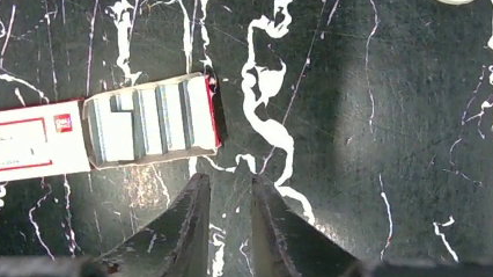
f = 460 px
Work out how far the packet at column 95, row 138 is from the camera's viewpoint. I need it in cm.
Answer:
25.2 centimeters
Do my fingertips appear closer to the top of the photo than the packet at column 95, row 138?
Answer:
no
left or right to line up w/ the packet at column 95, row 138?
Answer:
left
